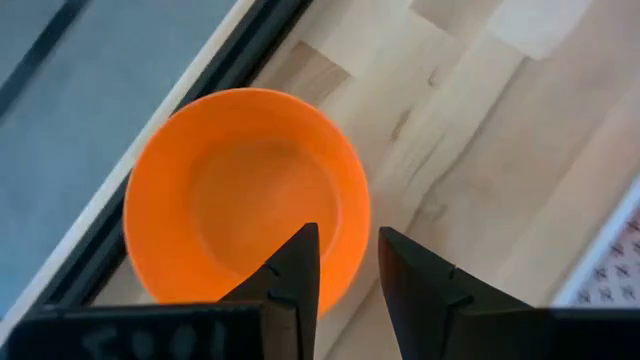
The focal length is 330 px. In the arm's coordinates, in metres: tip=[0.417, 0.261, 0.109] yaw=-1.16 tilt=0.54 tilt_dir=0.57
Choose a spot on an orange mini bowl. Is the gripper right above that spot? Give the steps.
Orange mini bowl: at (241, 190)
Spot straight below the gripper: (354, 240)
Error right in the picture ≈ -0.068 m
Error up in the picture ≈ 0.031 m
Picture right, in the arm's axes = (cos(yaw), sin(yaw)) = (cos(-1.16), sin(-1.16)) = (0.399, -0.917)
Picture up, in the arm's axes = (-sin(yaw), cos(yaw)) = (0.917, 0.399)
Move = error right × picture right + error up × picture up = -0.068 × (0.399, -0.917) + 0.031 × (0.917, 0.399) = (0.001, 0.075) m
Target = tip + move = (0.417, 0.261) + (0.001, 0.075) = (0.418, 0.336) m
Length of the move = √(0.001² + 0.075²) = 0.075 m
Lined up (within 0.02 m)? 0.075 ≥ 0.02, so no
